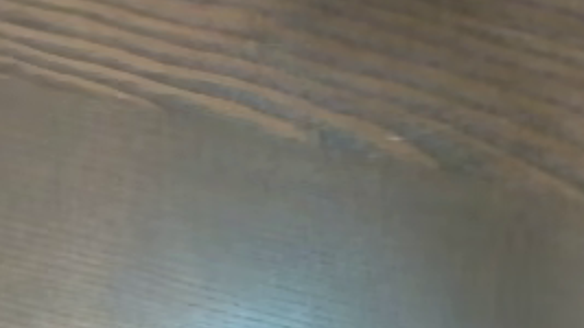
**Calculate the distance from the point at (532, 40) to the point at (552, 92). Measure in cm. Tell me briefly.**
Around 2.7 centimeters, point to point.

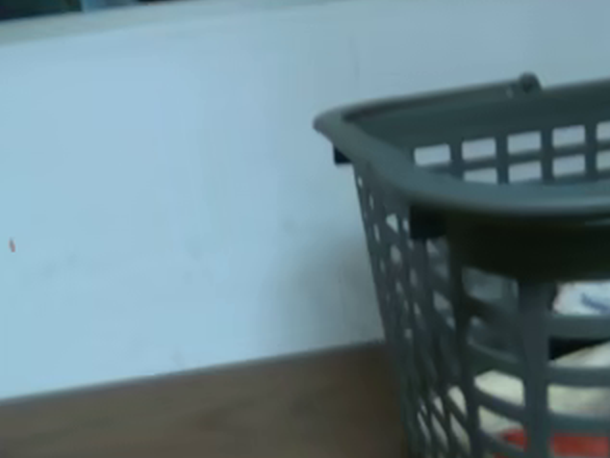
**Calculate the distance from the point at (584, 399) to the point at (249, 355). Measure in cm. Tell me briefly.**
Around 48.2 centimeters, point to point.

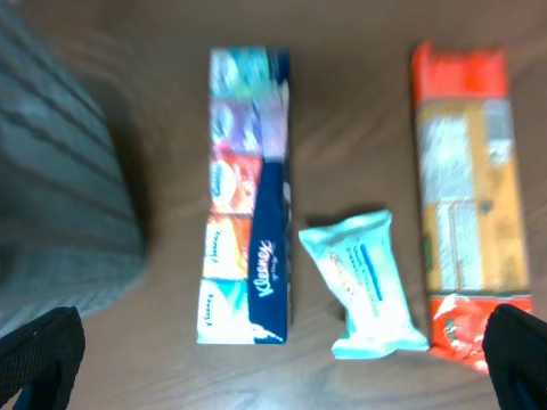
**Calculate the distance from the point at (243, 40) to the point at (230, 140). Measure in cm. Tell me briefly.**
Around 15.2 centimeters, point to point.

